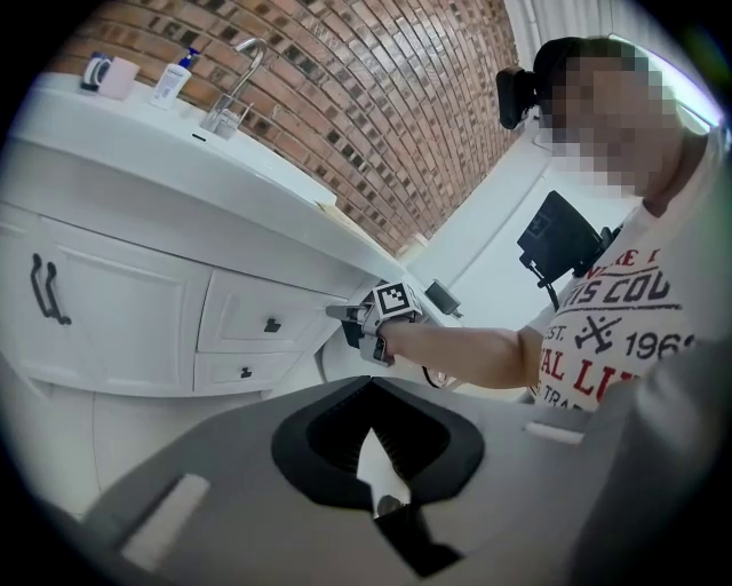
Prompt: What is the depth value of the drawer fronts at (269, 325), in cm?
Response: Maybe 33.7 cm.

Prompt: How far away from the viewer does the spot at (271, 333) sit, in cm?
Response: Around 35.7 cm.

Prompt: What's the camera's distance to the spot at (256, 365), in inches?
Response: Estimated at 15.9 in.

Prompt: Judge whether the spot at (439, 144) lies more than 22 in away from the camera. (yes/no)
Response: Yes

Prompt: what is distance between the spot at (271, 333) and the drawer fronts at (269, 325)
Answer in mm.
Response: Best guess: 31 mm.

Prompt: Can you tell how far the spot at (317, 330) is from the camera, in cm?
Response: Around 44.4 cm.

